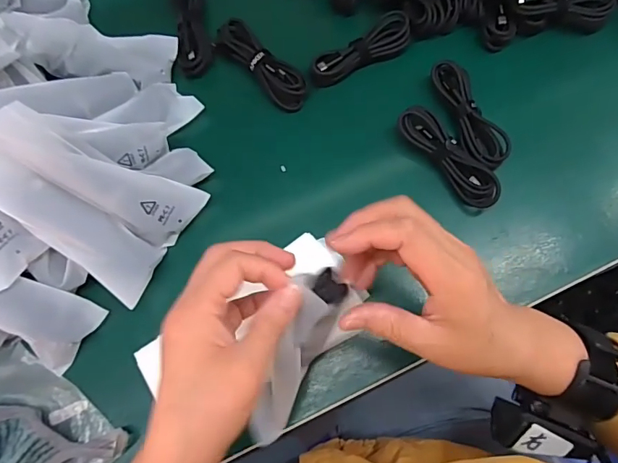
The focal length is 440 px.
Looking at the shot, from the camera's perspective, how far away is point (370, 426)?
18.22 inches

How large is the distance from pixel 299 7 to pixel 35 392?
43.4 cm

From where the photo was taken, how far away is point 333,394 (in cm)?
35.6

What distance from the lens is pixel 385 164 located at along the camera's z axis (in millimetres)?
444

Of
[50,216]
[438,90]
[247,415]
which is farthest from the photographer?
[438,90]

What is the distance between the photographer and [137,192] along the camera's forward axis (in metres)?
0.37

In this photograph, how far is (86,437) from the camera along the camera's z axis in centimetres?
36.5

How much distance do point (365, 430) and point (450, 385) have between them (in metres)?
0.10

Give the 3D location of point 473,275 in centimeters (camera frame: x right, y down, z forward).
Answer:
(9.2, 2.4, 23.8)

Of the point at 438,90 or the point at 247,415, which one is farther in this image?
the point at 438,90

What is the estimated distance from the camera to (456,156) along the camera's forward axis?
0.38 metres

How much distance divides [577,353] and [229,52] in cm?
39.6

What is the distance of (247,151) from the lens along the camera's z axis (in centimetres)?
43.4

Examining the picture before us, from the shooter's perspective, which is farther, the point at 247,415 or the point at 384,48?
the point at 384,48

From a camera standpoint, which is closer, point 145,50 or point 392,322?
point 392,322

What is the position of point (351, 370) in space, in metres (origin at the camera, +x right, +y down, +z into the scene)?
(0.036, 0.112, 0.360)

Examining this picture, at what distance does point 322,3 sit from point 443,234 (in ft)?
1.10

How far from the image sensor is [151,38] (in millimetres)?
440

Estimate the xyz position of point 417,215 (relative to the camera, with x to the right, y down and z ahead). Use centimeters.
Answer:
(6.5, -1.0, 25.7)

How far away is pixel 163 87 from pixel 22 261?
7.45 inches

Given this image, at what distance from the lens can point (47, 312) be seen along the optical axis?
0.36m

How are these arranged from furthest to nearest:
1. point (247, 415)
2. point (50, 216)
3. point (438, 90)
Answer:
point (438, 90)
point (50, 216)
point (247, 415)

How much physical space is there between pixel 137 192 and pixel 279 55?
0.20 meters
